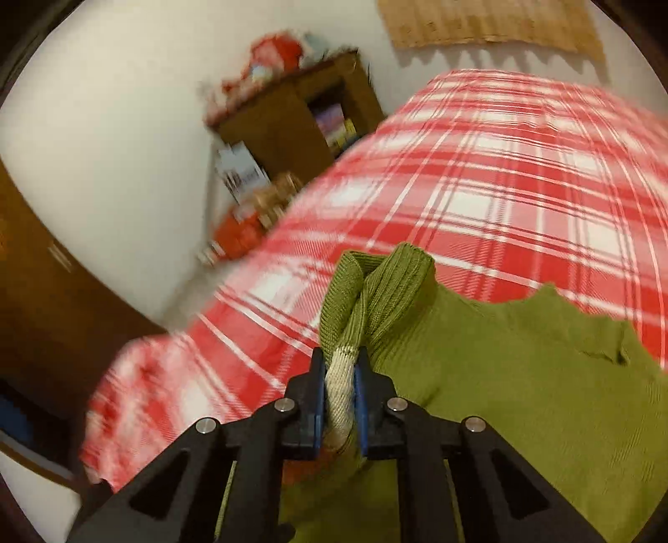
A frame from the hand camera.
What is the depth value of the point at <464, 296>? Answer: Roughly 0.17 metres.
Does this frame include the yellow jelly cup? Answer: No.
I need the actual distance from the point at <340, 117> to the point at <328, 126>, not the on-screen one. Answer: Around 0.15 metres, point to point.
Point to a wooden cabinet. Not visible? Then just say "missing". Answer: <292, 121>
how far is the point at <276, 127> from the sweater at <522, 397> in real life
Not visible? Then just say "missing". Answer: approx 1.46 metres
